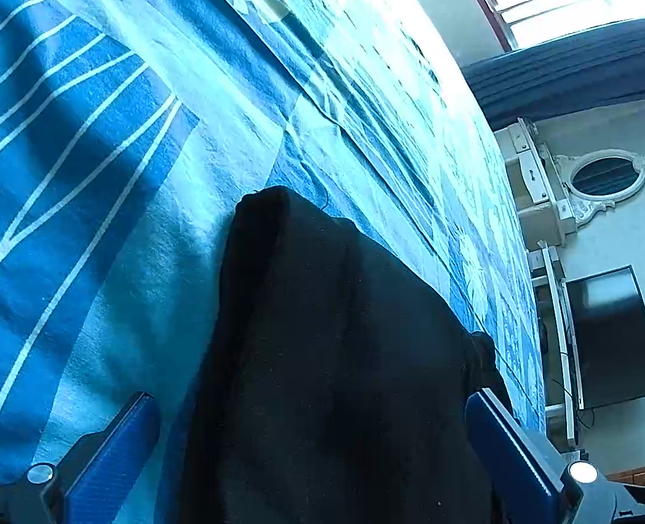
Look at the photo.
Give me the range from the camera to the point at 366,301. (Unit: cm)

15.1 centimetres

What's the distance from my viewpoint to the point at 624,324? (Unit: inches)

64.7 inches

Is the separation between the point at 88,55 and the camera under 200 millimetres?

yes

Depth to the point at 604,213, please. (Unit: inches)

91.4 inches

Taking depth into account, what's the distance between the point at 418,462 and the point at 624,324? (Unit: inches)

89.0 inches

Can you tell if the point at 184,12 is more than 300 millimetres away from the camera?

no

